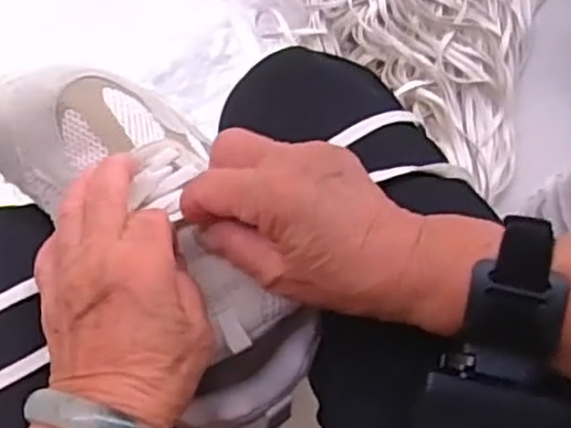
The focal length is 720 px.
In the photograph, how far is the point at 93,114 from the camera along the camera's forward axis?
1.257ft

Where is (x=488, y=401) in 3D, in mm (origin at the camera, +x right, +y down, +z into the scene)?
(84, 77, 308)

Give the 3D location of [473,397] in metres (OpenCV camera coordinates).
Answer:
(0.078, 0.075, 0.307)

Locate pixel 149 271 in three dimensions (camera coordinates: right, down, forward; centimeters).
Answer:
(-5.8, 2.4, 30.7)

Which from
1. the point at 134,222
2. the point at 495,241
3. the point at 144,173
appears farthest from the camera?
the point at 144,173

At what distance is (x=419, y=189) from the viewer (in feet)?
1.335

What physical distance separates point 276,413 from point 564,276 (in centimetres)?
17.5

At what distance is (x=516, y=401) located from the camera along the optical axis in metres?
0.307

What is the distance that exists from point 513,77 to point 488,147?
95 millimetres

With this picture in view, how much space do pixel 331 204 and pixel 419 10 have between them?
579 millimetres

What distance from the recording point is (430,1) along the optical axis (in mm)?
820

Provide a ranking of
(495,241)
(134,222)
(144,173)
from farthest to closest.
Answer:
(144,173), (134,222), (495,241)

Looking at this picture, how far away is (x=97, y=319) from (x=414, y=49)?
61.6 centimetres

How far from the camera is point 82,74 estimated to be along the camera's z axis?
1.265ft

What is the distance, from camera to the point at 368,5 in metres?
0.823

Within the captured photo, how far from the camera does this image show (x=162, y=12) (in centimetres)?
87.6

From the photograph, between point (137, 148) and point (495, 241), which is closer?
point (495, 241)

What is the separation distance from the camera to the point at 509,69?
849 mm

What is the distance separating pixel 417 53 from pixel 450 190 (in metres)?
0.431

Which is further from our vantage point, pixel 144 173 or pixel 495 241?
pixel 144 173

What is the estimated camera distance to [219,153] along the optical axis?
0.348m

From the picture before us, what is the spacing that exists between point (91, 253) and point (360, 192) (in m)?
0.123
